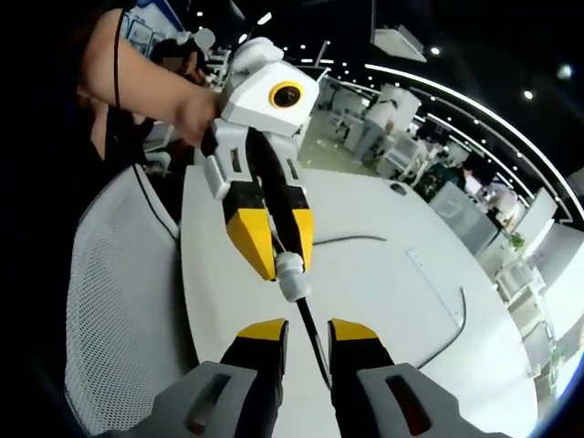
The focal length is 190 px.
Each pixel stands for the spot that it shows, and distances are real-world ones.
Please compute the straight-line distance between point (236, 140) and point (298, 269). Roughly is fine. I get 4 in.
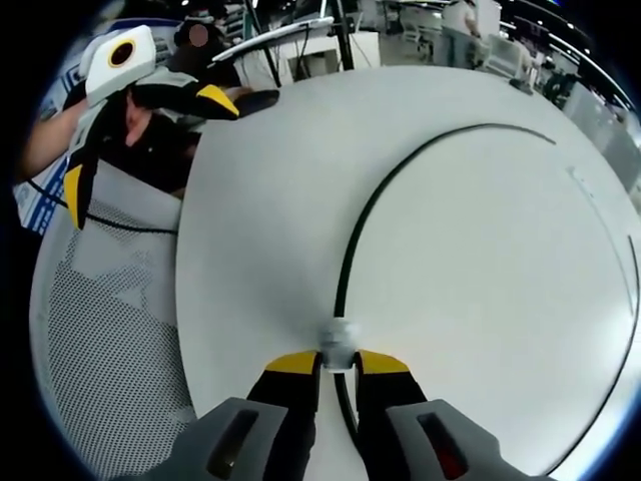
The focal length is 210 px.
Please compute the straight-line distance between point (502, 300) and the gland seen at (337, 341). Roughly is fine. I get 5 in.
